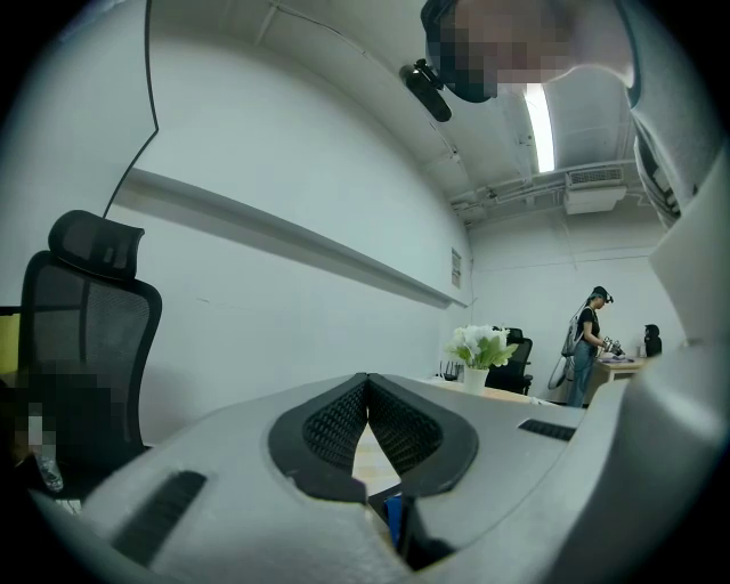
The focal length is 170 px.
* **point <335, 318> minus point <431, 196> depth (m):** -0.84
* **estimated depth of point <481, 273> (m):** 2.60
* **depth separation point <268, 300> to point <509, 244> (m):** 1.44
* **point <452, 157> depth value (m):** 1.56
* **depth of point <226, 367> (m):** 0.70
